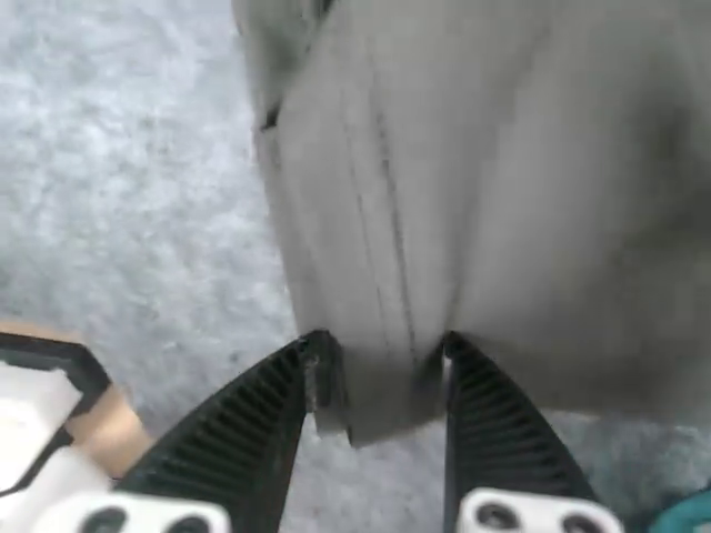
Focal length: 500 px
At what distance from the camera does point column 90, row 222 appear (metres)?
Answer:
0.116
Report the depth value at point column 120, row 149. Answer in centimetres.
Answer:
10.9
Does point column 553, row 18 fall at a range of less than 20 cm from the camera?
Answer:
yes
